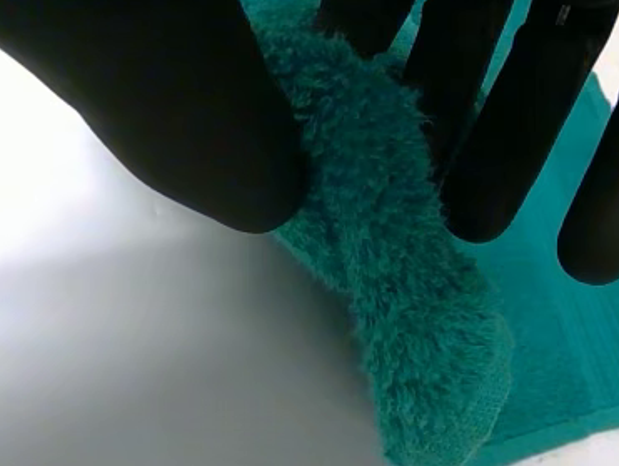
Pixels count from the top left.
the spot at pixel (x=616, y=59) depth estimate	16.2 in
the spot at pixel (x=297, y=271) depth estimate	7.8 in
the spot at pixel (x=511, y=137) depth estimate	4.9 in
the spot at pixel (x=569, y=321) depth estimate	9.8 in
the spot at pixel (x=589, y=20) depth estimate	4.7 in
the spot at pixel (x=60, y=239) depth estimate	6.9 in
